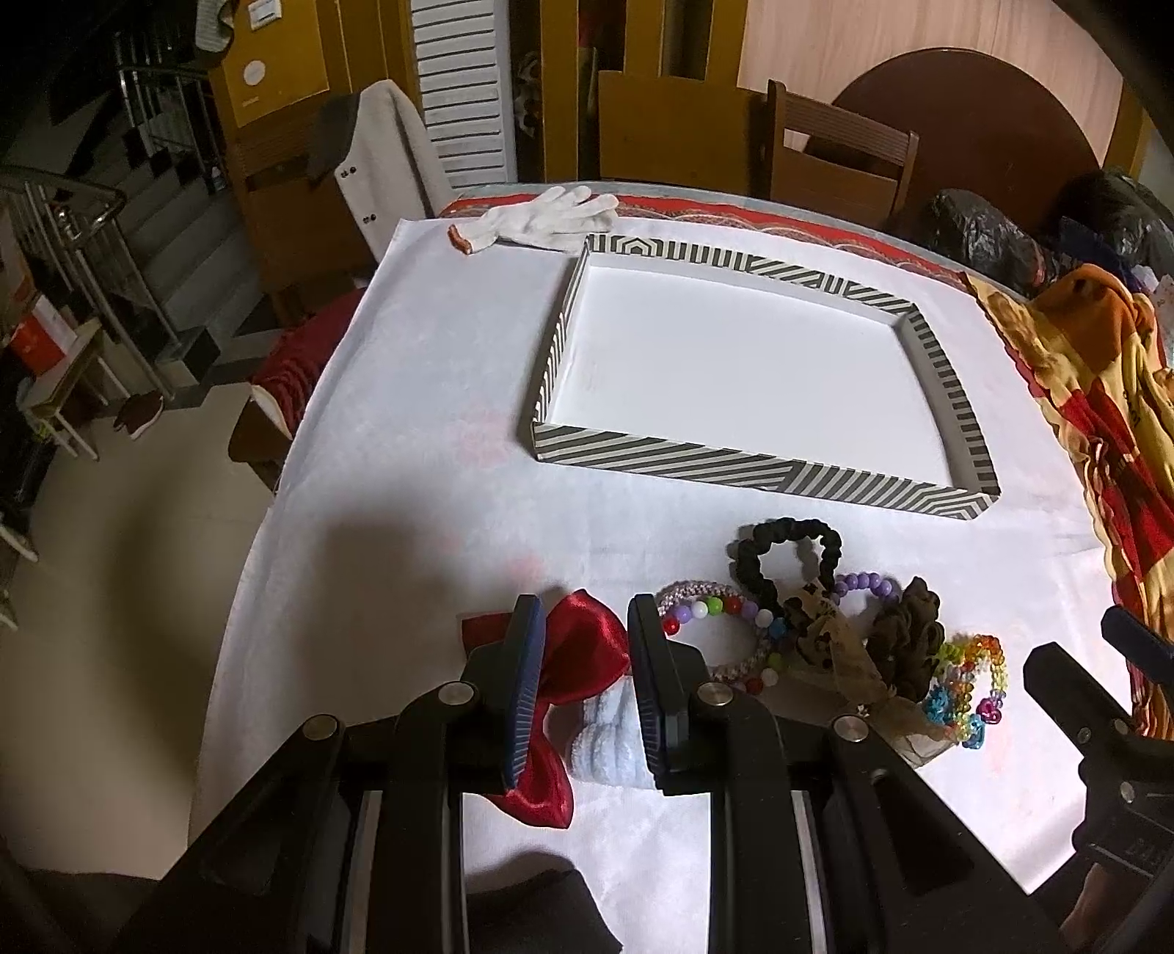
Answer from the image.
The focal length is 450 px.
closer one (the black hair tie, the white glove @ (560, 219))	The black hair tie.
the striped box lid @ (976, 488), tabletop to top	30 millimeters.
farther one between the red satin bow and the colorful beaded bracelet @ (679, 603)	The colorful beaded bracelet.
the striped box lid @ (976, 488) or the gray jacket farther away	The gray jacket.
